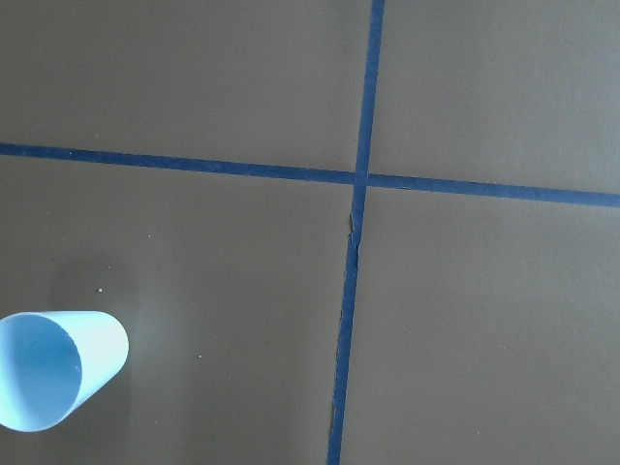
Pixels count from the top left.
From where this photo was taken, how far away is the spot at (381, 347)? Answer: About 14.0 inches
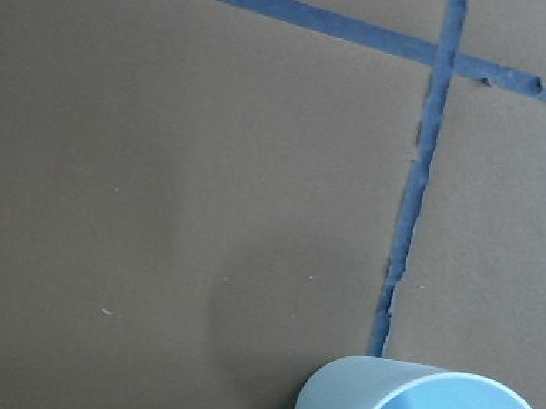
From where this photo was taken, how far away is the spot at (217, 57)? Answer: About 11.2 inches
